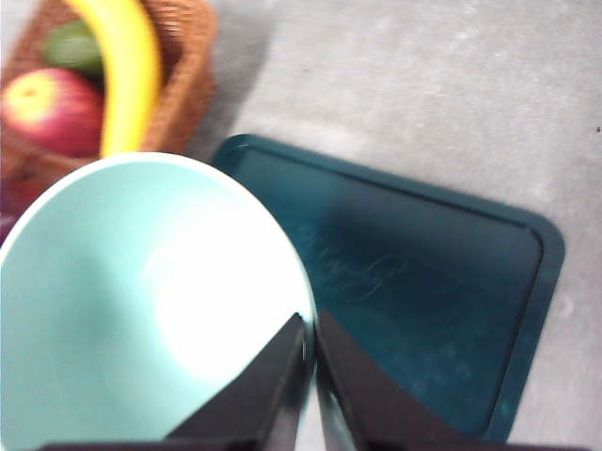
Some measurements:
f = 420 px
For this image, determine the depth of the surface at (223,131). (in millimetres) About 373 mm from the camera.
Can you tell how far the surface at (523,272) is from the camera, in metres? Close to 0.273 m.
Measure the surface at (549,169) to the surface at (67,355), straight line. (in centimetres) Straight line: 30.1 cm.
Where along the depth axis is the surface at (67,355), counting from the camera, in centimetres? Looks like 16.5 cm.
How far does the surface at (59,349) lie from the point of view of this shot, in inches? 6.4 in from the camera.
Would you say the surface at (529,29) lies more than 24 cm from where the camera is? yes
